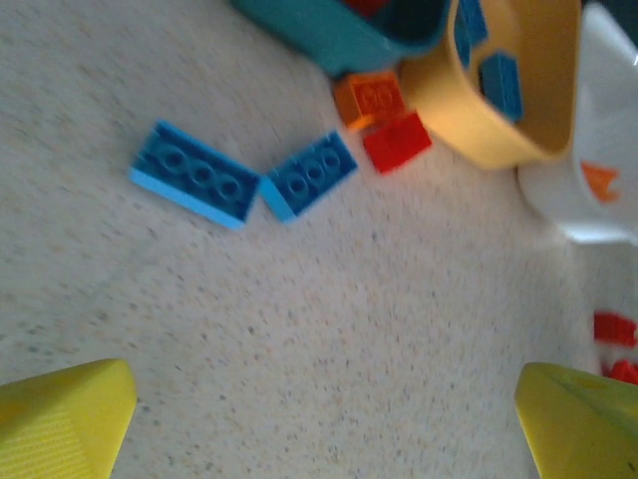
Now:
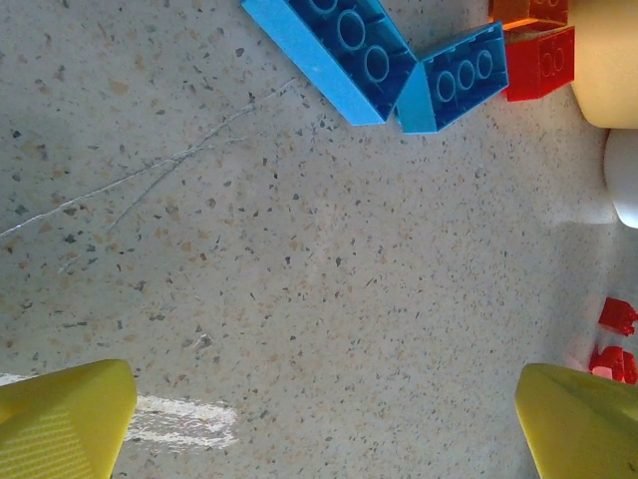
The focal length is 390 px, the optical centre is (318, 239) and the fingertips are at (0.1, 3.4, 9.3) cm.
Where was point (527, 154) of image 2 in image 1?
[426, 207]
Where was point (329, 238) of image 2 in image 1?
[238, 313]
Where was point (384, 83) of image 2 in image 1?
[242, 197]
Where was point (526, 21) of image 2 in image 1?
[366, 119]
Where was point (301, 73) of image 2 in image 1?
[186, 208]
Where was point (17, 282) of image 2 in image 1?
out of view
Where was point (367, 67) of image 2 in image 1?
[222, 193]
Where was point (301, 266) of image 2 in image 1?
[217, 340]
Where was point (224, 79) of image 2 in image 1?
[130, 226]
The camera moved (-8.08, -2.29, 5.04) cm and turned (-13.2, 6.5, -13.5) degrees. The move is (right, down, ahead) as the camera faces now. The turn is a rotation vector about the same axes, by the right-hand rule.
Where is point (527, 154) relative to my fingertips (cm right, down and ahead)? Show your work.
Same point in image 1: (426, 207)
Lens distortion: small
Corrected for the turn = (426, 207) rotated by (13.2, -6.5, 13.5) degrees = (398, 138)
Shift in x = 398 - 527 = -129 px
Pixels from centre = 398 - 318 = 80 px
Depth = (focal length * move right - pixels from centre * move ahead) / shift = (390 * (-8.08) - 80 * 5.04) / (-129) = (-3151.2 - 403.2) / (-129) = -3554.4 / (-129) = 27.6 cm
Right of the camera: about 15.0 cm
Down from the camera: about -6.1 cm
Offset = (right, down, depth) - fingertips = (15.0, -6.1, 27.6) - (0.1, 3.4, 9.3) = (14.9, -9.5, 18.3) cm
Would the fingertips close on that exact spot? no
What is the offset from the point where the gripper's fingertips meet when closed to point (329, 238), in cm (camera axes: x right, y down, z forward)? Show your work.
Same point in image 1: (238, 313)
Lens distortion: small
Corrected for the turn = (238, 313) rotated by (13.2, -6.5, 13.5) degrees = (187, 198)
Shift in x = 187 - 329 = -142 px
Pixels from centre = 187 - 318 = -131 px
Depth = (focal length * move right - pixels from centre * move ahead) / shift = (390 * (-8.08) - (-131) * 5.04) / (-142) = (-3151.2 - (-660.24)) / (-142) = -2490.96 / (-142) = 17.5 cm
Right of the camera = (x - centre x) * depth / focal length = (329 - 318) * 17.5 / 390 = 0.5 cm
Down from the camera = (y - centre y) * depth / focal length = (238 - 239) * 17.5 / 390 = 0.0 cm
Offset = (right, down, depth) - fingertips = (0.5, 0.0, 17.5) - (0.1, 3.4, 9.3) = (0.4, -3.4, 8.2) cm
Would the fingertips close on that exact spot? no
